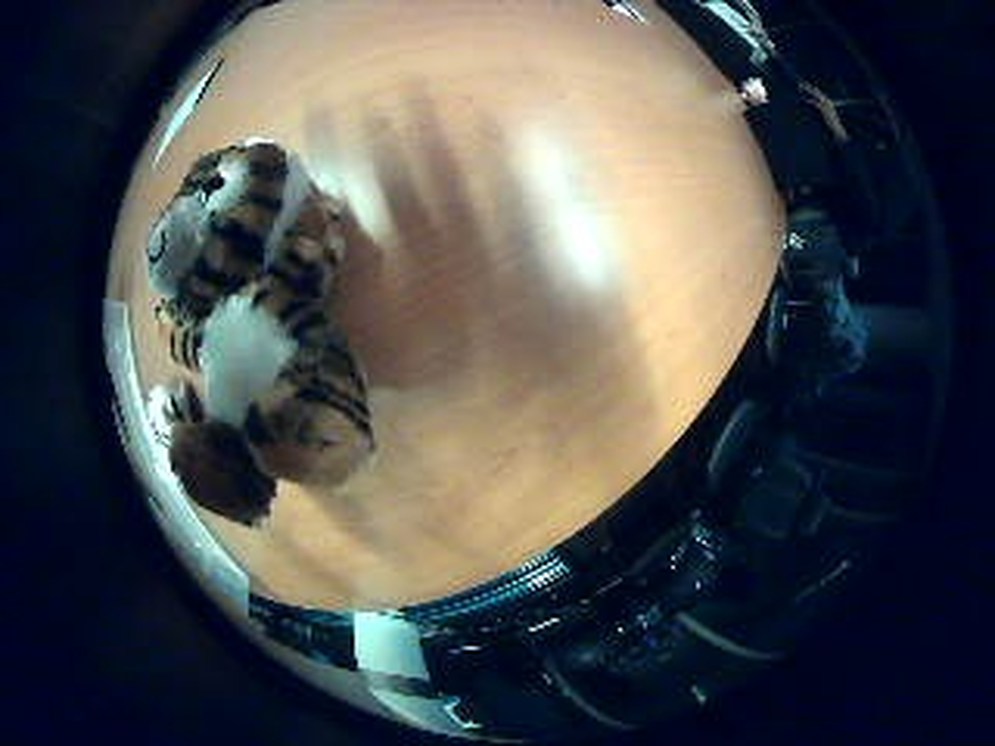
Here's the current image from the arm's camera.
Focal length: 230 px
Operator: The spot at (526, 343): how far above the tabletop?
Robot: 0.0 cm
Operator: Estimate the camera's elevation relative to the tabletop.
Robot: 13.0 cm
